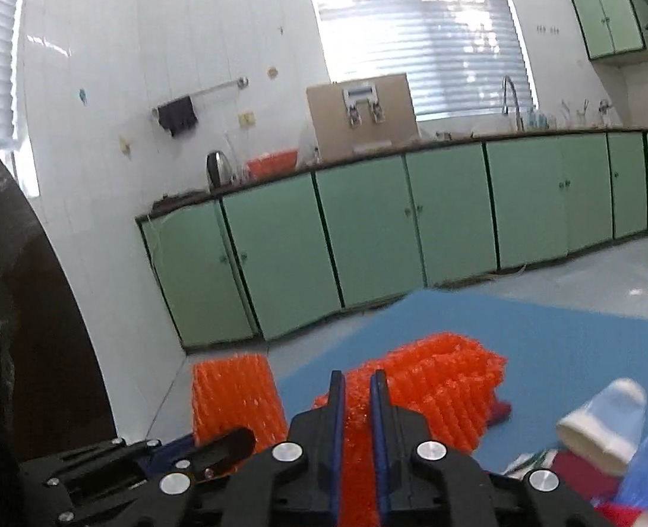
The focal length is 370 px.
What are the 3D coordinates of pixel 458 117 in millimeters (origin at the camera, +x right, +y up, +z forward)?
(838, 949, 2095)

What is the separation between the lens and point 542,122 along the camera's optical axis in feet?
6.880

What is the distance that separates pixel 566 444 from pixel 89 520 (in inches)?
13.49

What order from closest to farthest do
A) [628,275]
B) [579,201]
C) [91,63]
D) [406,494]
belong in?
1. [406,494]
2. [91,63]
3. [628,275]
4. [579,201]

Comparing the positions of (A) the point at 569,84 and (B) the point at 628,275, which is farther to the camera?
(A) the point at 569,84

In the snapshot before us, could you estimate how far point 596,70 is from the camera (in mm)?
2018

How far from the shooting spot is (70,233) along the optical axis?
1079 mm

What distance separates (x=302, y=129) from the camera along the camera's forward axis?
206.8cm

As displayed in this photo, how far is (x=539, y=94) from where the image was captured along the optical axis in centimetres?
207.2

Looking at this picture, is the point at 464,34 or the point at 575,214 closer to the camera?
the point at 575,214

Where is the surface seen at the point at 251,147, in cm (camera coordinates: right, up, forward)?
(-43.6, 69.0, 207.0)

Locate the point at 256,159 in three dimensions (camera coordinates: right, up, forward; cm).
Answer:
(-31.0, 47.3, 160.3)

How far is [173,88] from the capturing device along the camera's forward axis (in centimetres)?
194.2

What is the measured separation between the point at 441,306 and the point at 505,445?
333 mm

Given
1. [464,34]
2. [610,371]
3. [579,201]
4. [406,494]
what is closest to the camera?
[406,494]

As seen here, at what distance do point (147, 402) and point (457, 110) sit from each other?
7.708ft

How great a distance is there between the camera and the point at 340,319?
1868 mm

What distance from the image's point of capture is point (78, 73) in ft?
3.797

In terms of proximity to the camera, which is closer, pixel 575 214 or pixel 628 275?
pixel 628 275

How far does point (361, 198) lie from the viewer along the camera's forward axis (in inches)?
66.40

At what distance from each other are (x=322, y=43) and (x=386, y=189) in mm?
1087

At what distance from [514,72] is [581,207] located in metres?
1.066

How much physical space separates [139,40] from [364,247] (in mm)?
1957
